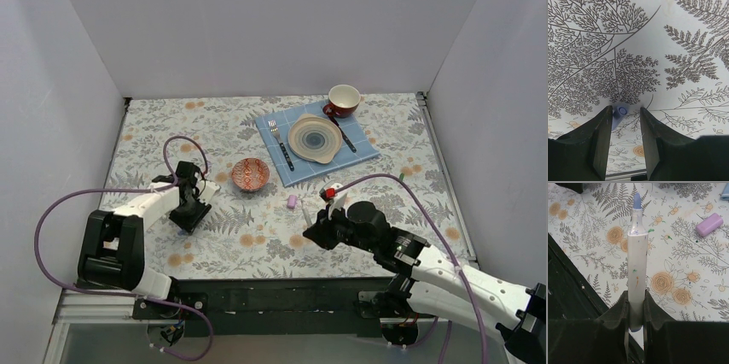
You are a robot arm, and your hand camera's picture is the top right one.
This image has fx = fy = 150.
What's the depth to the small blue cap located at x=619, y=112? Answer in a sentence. I'd say 0.150 m.
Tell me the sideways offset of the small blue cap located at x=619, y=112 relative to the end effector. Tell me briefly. From here, 0.007 m left.
